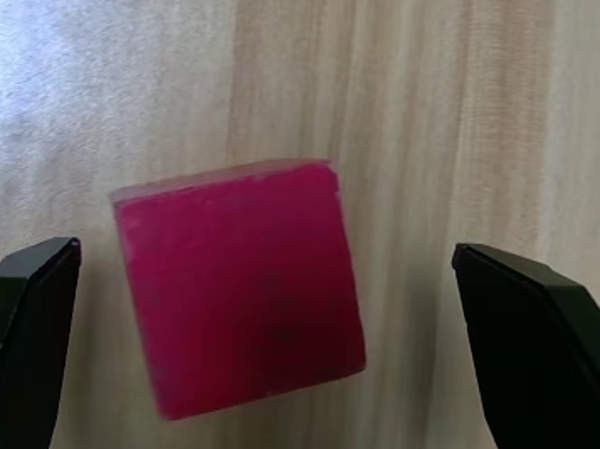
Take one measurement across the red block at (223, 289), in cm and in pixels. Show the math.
Real size ≈ 3.9 cm
Opposite edges: (136, 307), (350, 264)
Apparent size = √((350 − 136)² + (307 − 264)²) = 218 px
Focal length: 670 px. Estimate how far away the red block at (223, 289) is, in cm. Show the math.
Depth = focal length × real size ÷ apparent size = 670 × 3.9 ÷ 218 = 12.0 cm
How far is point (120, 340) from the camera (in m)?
0.152
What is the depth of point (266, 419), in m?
0.160
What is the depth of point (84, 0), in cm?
14.6
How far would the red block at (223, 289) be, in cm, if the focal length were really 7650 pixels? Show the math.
Depth = focal length × real size ÷ apparent size = 7650 × 3.9 ÷ 218 = 136.9 cm
